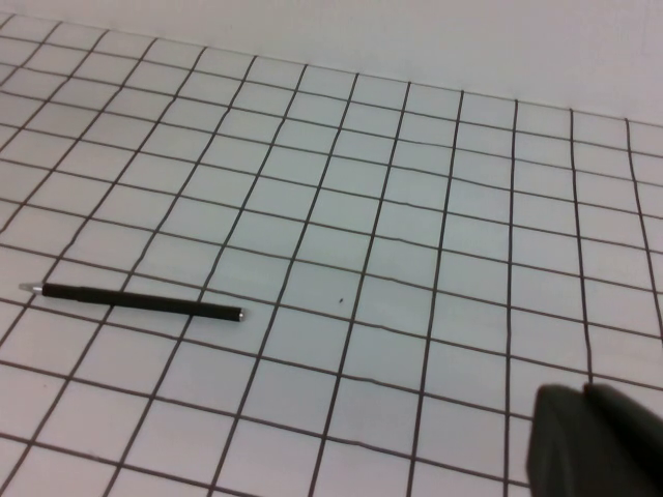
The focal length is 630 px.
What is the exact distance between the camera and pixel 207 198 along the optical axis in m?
0.517

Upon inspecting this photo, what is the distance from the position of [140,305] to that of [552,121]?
1.429 ft

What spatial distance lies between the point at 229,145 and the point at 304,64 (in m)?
0.152

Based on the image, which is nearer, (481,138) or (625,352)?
(625,352)

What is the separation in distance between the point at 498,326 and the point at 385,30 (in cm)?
32.5

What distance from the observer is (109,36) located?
2.166ft

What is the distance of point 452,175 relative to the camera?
561mm

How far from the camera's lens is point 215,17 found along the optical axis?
2.100 ft

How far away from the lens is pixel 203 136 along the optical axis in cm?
57.3

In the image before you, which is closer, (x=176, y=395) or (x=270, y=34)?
(x=176, y=395)

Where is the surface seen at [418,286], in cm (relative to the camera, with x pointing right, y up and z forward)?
(6.6, -1.8, 47.1)

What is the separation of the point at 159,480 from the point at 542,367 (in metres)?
0.258

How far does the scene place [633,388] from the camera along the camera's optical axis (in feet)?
1.402

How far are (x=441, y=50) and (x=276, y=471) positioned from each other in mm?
440

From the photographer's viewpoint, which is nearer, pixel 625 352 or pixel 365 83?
pixel 625 352

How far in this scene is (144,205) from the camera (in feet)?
1.650

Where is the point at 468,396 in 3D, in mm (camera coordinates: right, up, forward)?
(91, -87, 413)

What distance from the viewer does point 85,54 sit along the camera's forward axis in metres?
0.635

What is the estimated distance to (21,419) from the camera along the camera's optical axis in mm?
372

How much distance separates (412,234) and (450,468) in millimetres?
196

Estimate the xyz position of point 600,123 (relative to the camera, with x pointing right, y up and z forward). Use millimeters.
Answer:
(270, 139, 634)
